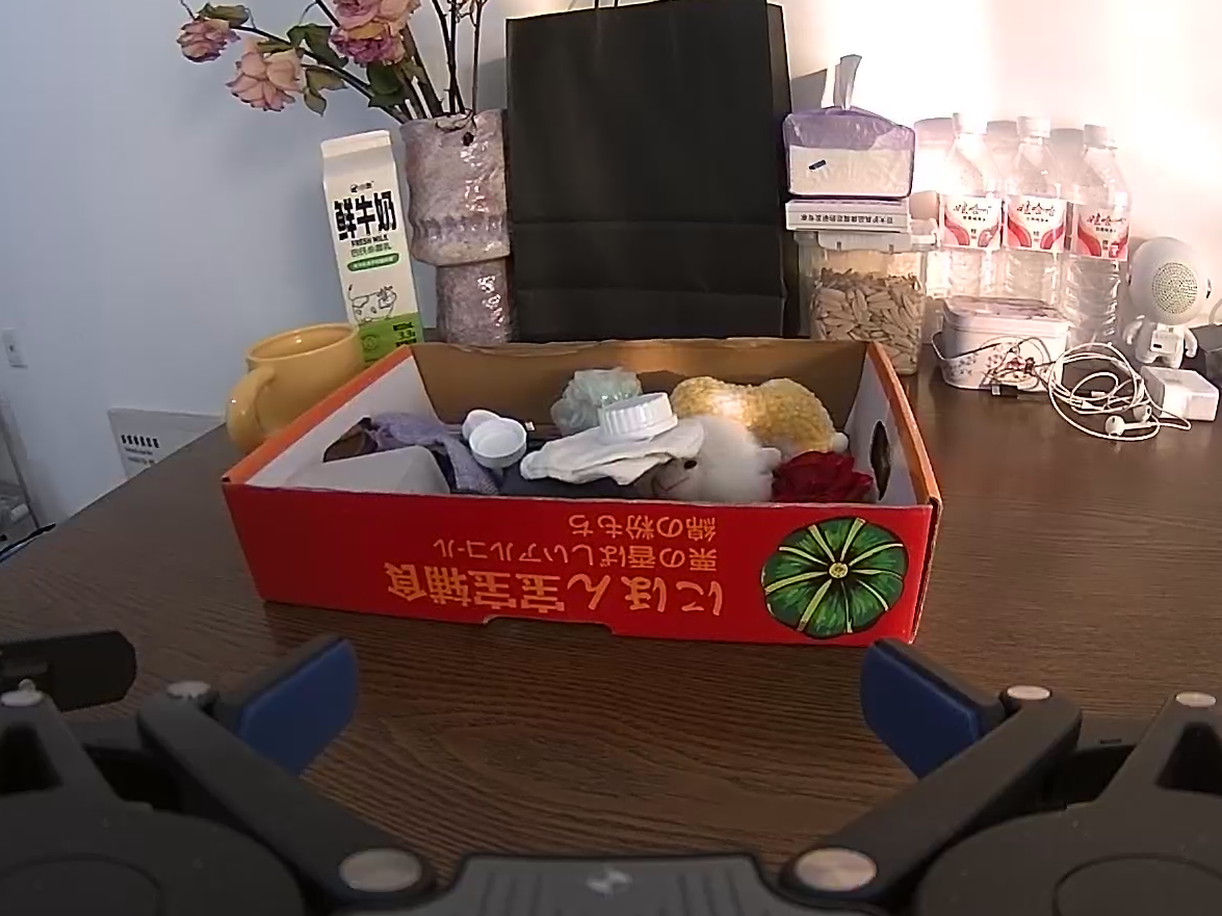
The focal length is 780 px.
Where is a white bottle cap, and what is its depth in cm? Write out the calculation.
Location: (638, 421)
Endpoints: (602, 428), (672, 408)
Size in pixels = √((672 - 602)² + (428 - 408)²) = 73 px
Real size ≈ 3.7 cm
Depth = focal length × real size / size in pixels = 780 × 3.7 / 73 = 39.5 cm
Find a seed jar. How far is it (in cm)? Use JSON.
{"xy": [865, 304], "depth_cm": 61.0}
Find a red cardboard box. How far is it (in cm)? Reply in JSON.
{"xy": [590, 563], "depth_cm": 32.1}
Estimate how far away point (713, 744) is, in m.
0.276
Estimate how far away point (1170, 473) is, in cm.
42.8
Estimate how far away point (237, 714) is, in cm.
8.8
